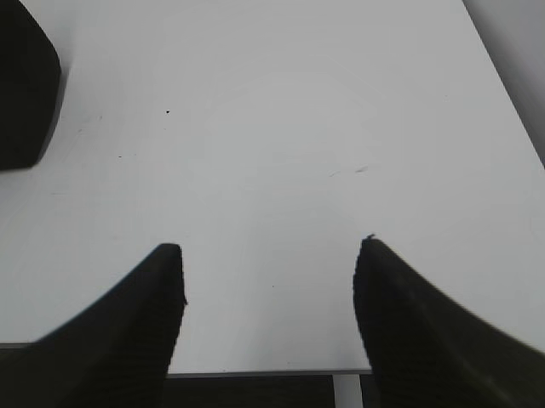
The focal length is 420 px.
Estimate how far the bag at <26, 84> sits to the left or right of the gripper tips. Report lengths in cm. left by 22.7
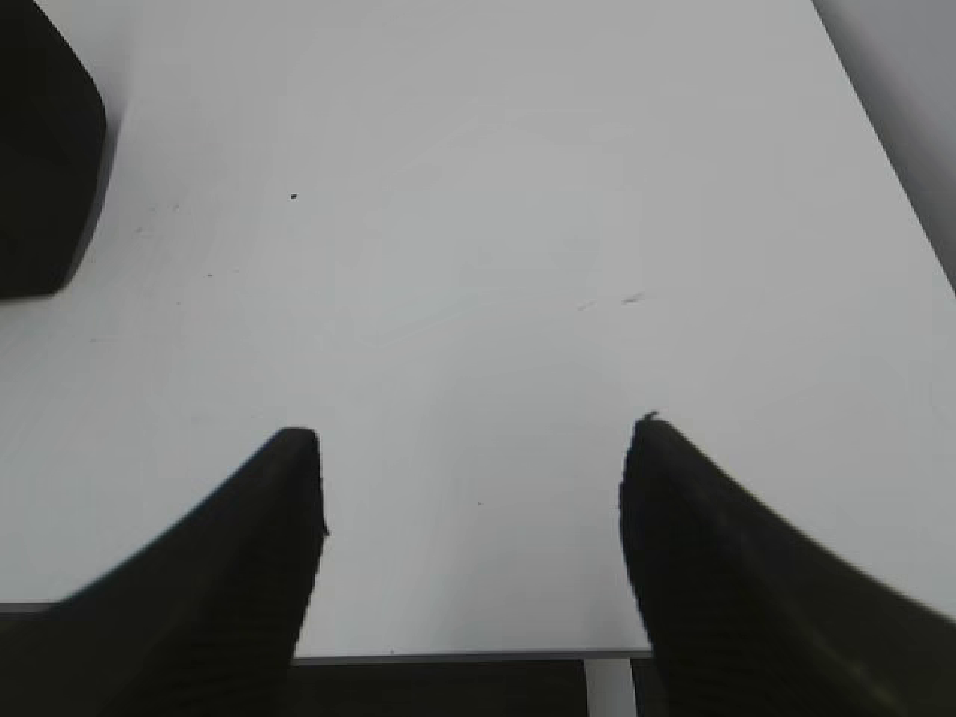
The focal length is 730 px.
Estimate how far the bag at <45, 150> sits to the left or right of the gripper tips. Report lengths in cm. left by 22.7
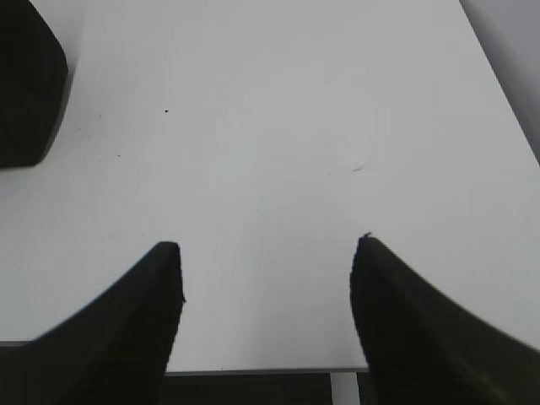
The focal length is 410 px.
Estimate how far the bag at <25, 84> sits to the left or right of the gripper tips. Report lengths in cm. left by 22.5
